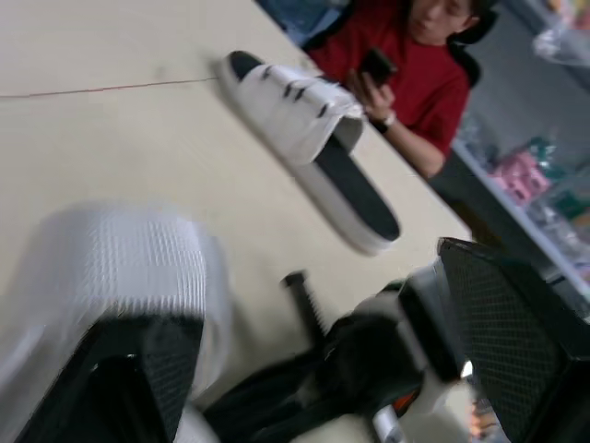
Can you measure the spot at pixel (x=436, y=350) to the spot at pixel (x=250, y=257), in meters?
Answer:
approx 0.146 m
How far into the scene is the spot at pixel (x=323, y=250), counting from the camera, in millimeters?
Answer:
About 315 mm from the camera.
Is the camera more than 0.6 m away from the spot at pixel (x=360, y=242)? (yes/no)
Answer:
no
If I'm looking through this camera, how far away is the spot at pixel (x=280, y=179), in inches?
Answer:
It's about 13.3 in away.
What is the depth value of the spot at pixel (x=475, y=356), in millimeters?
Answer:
It's roughly 83 mm from the lens.
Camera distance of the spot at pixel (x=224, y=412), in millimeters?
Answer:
About 146 mm.
